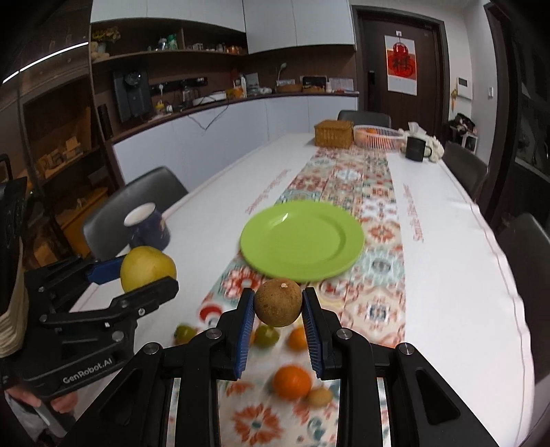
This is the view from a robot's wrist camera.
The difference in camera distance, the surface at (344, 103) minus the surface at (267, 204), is 103 centimeters.
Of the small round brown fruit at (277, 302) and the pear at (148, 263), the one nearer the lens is the small round brown fruit.
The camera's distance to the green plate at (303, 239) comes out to 38 centimeters.
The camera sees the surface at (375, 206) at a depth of 45 centimeters.
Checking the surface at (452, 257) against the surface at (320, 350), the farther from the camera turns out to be the surface at (452, 257).
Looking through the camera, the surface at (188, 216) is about 49 centimeters away.
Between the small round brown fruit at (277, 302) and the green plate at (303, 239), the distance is 28 centimeters.
